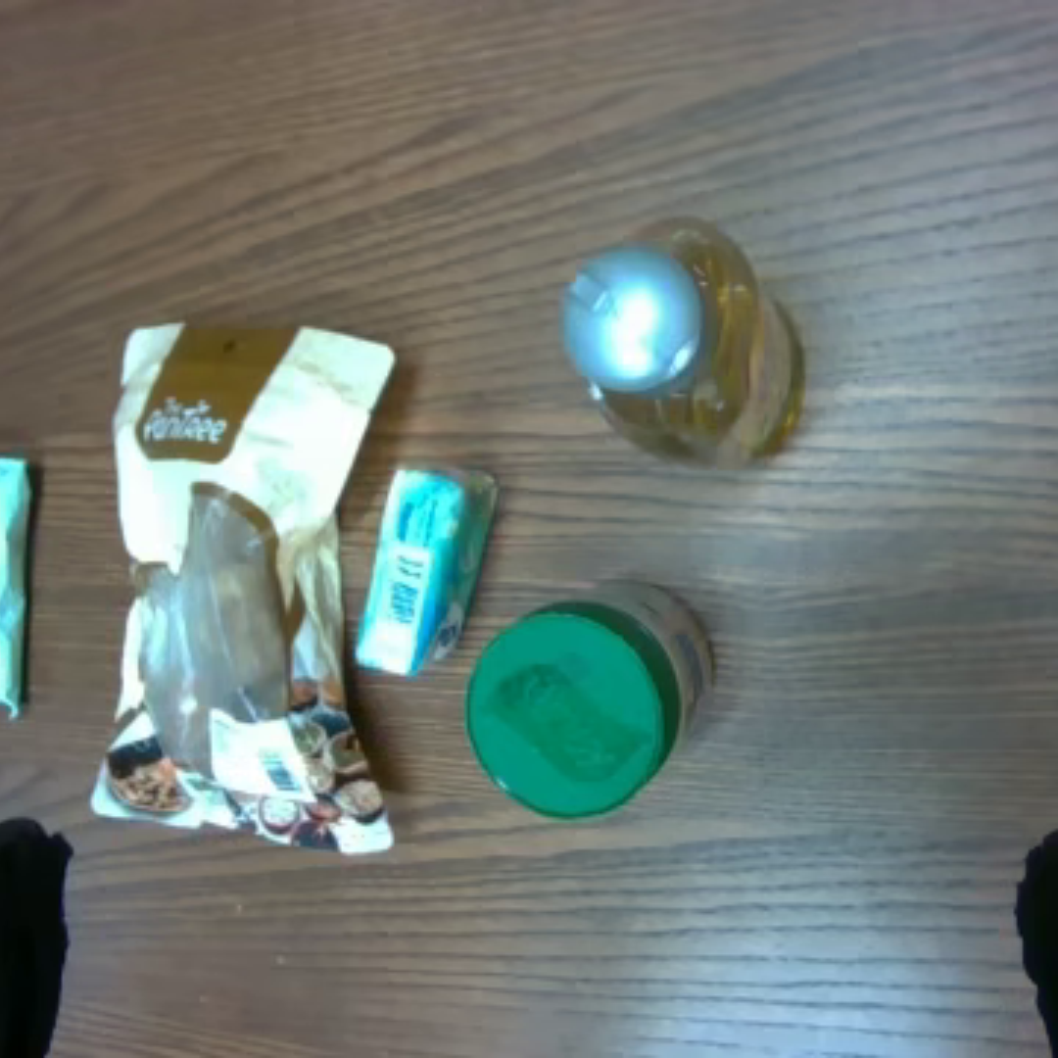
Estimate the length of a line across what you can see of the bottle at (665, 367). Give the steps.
Physical span: about 5.3 cm
Edges: (600, 408), (772, 300)
Span in pixels = sqrt((772 - 600)^2 + (408 - 300)^2) = 203 px
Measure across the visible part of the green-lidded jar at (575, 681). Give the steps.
Physical span: about 6.1 cm
Edges: (518, 624), (659, 765)
Span in pixels = sqrt((659 - 518)^2 + (765 - 624)^2) = 199 px
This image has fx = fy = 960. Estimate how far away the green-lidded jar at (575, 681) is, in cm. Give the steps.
Distance from the camera = focal length * physical span / span in pixels = 960 * 6.1 / 199 = 29.4 cm
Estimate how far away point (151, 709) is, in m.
0.427
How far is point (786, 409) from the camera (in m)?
0.337
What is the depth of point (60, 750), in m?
0.472
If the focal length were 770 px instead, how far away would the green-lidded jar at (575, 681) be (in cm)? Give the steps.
Distance from the camera = focal length * physical span / span in pixels = 770 * 6.1 / 199 = 23.6 cm
